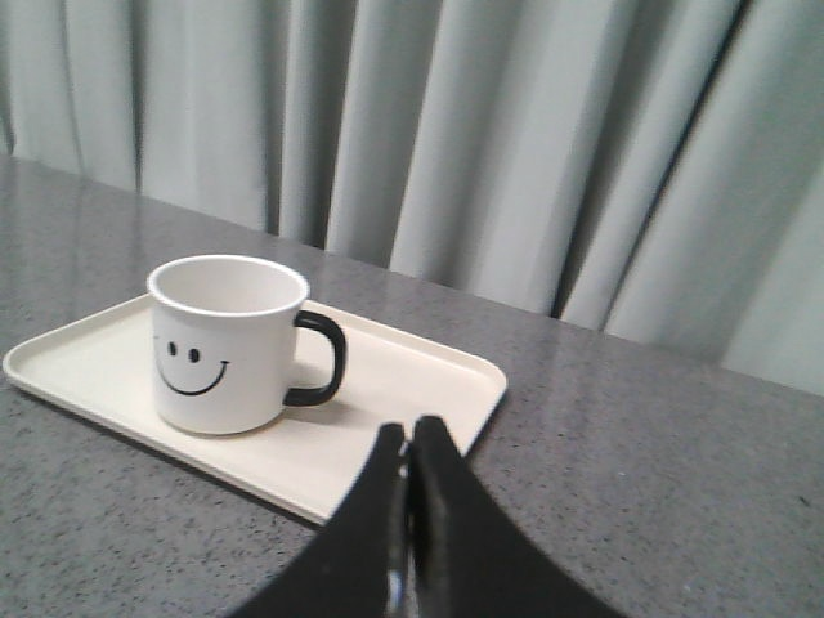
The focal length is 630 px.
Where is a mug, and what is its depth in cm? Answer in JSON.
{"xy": [227, 314], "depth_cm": 35.0}
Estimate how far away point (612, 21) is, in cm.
53.4
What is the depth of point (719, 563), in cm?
35.8
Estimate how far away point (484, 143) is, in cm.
64.7
